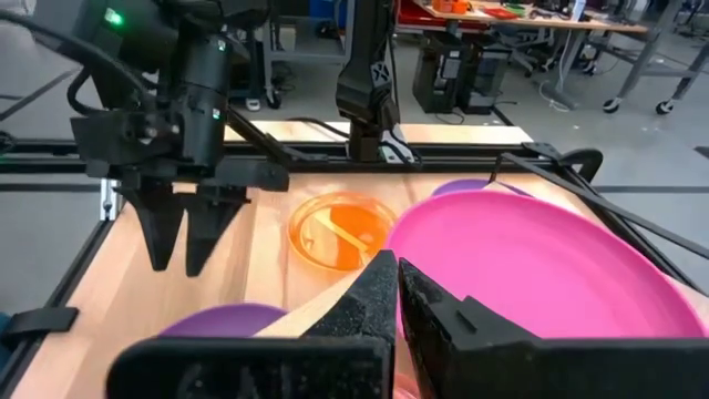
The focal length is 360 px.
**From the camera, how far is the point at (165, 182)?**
31.3 cm.

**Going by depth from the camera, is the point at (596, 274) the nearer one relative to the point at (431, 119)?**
Yes.

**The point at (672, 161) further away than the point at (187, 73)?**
Yes.

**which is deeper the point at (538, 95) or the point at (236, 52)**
The point at (538, 95).

